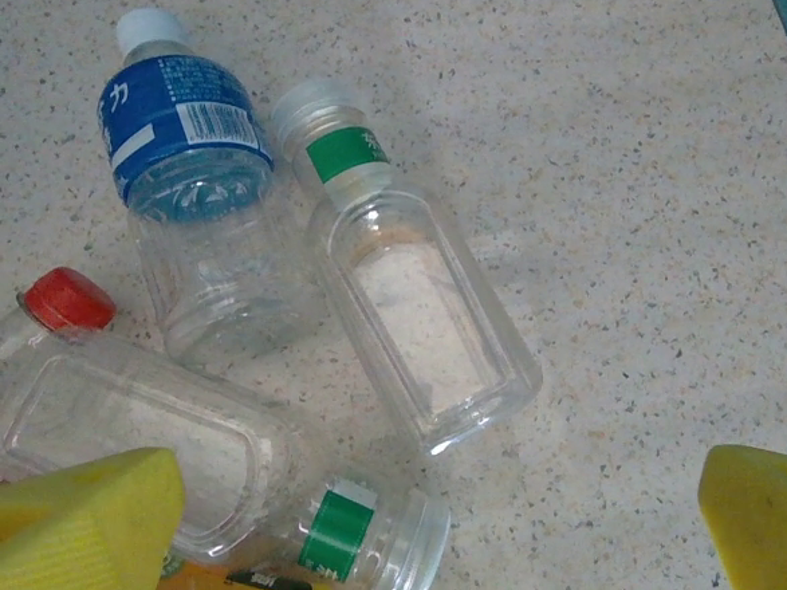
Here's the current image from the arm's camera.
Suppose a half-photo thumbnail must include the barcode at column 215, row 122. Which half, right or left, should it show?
Left.
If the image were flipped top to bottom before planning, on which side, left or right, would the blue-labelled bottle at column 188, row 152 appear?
Left.
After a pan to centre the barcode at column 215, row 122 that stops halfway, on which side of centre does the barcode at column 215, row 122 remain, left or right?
Left.
